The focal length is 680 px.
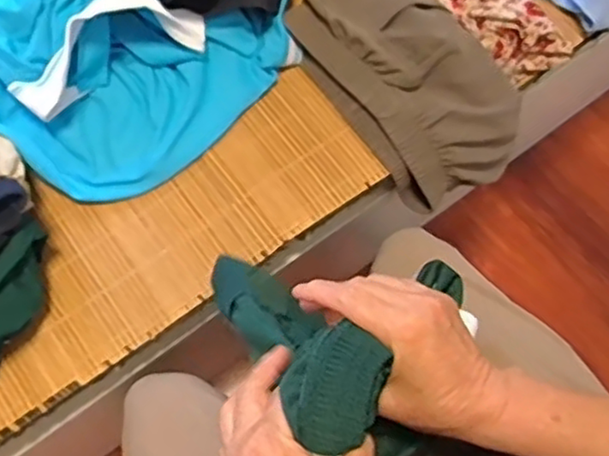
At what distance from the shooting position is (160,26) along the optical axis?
0.750 meters

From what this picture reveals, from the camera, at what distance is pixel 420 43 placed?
0.736 m

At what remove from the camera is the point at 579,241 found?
3.969ft

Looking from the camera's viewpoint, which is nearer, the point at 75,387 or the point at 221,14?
the point at 75,387

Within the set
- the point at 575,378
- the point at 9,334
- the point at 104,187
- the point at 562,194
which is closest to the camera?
the point at 575,378

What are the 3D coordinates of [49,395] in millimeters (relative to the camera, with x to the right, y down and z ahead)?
(-256, 168, 664)

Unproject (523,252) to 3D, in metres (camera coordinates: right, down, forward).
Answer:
(0.372, 0.042, 1.192)

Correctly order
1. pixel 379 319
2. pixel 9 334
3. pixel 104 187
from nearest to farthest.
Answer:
pixel 379 319, pixel 9 334, pixel 104 187

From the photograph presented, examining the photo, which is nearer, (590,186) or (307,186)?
(307,186)

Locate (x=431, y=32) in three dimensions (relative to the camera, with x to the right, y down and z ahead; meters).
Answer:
(0.135, -0.210, 0.739)

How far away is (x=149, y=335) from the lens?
691 millimetres

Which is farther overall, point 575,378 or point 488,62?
point 488,62

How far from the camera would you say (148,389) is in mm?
664

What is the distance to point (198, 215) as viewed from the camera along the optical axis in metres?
0.735

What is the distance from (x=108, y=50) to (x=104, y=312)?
29.2 cm

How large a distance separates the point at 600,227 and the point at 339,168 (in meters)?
0.669

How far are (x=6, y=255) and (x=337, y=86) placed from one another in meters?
0.399

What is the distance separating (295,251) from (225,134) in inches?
6.09

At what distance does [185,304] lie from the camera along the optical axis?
700mm

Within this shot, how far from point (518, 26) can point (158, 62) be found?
40.7 centimetres

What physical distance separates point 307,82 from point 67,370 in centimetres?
41.7

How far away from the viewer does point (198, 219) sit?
0.734 metres

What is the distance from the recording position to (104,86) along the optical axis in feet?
2.516
